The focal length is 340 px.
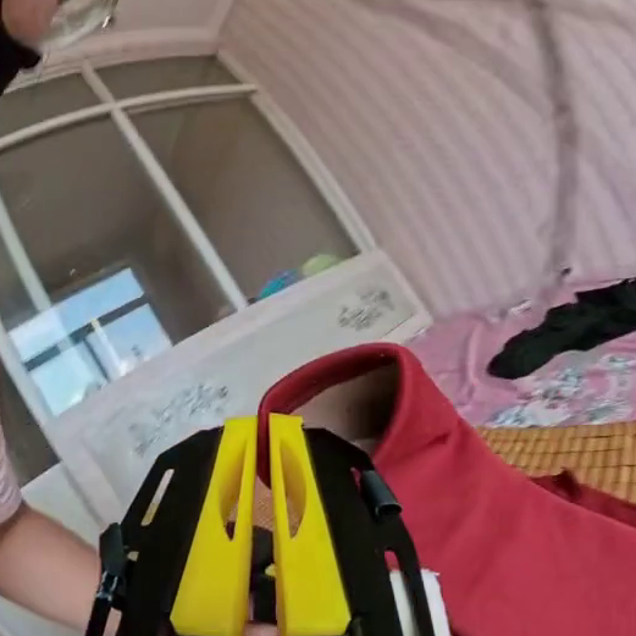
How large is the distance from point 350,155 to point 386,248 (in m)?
0.553

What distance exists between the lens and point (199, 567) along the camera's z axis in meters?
0.053

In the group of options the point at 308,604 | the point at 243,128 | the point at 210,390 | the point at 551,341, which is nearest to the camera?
the point at 308,604

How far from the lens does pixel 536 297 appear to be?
1338mm

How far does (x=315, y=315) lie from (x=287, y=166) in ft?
3.779

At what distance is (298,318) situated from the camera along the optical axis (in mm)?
1486

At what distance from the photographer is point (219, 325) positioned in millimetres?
1309

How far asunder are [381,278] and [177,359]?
1116 millimetres

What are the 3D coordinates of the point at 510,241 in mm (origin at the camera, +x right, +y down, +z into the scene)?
(867, -386, 1463)

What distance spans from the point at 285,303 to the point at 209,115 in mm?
1483

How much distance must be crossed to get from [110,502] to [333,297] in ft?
4.165

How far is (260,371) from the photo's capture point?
1.307 m

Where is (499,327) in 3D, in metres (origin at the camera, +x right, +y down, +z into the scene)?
(0.684, 0.003, 1.227)

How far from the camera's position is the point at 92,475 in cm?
88.8

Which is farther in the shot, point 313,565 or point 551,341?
point 551,341

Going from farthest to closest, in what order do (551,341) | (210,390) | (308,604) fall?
(210,390), (551,341), (308,604)

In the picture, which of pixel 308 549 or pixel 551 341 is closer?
pixel 308 549

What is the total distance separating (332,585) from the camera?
5.4cm

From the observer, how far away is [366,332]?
1.632m

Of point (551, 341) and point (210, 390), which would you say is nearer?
point (551, 341)

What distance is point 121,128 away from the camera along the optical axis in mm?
1607

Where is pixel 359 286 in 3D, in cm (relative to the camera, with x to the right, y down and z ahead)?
(20.5, -16.0, 172.7)

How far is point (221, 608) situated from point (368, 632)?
2.9 cm
